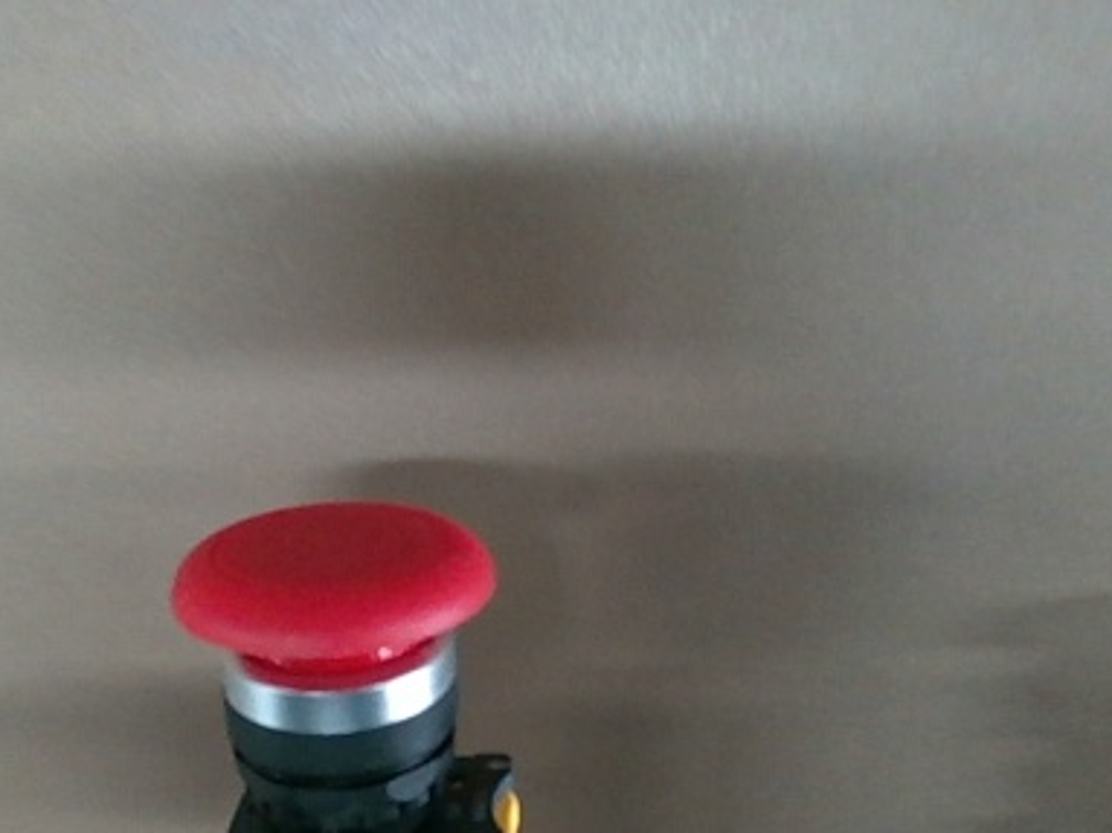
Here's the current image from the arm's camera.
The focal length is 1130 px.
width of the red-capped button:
4.0 centimetres
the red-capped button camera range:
13.9 centimetres
